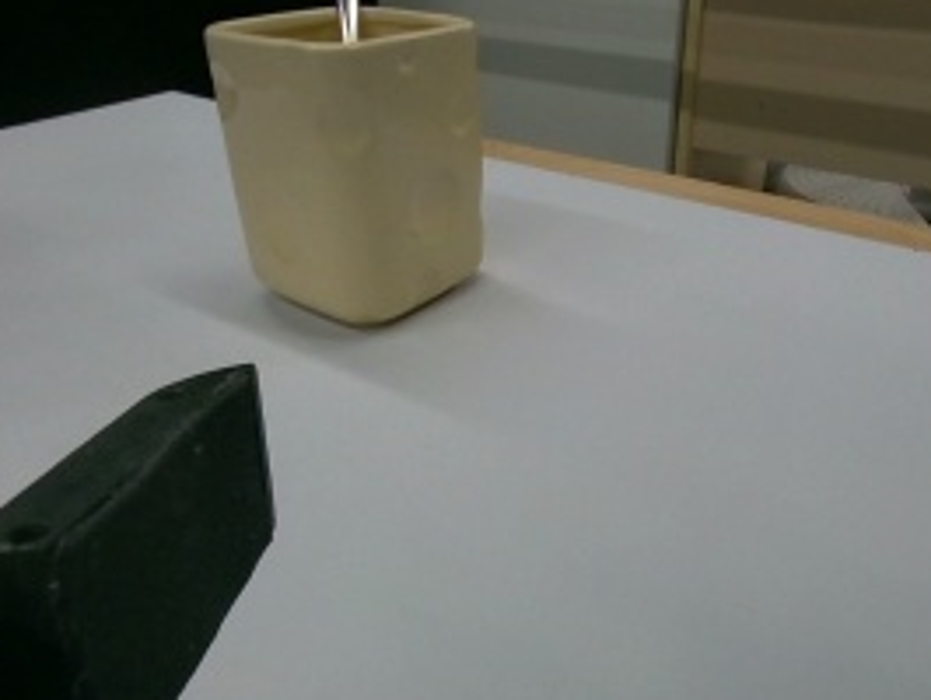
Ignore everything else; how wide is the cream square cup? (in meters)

0.097m

